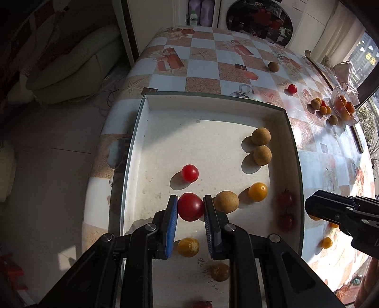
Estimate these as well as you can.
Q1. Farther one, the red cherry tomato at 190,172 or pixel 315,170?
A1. Pixel 315,170, I'd say.

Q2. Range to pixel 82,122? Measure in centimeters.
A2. Roughly 85.9 cm.

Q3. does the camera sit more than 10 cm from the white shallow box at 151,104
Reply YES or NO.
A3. YES

